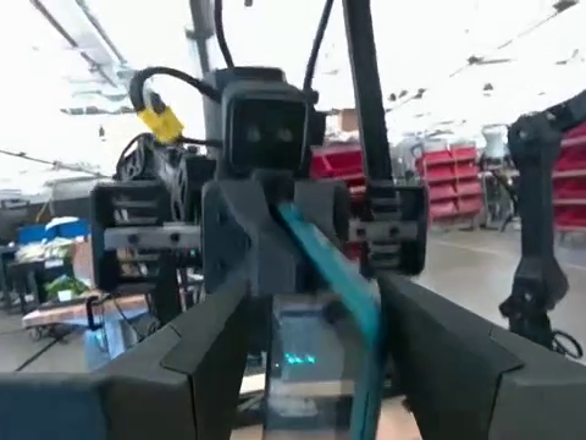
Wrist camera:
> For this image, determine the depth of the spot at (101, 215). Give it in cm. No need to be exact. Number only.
20
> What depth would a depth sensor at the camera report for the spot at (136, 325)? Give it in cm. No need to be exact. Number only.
215
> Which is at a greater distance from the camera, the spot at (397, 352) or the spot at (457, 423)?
spot at (397, 352)
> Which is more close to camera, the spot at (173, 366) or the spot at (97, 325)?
spot at (173, 366)
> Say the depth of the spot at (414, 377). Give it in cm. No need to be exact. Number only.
9
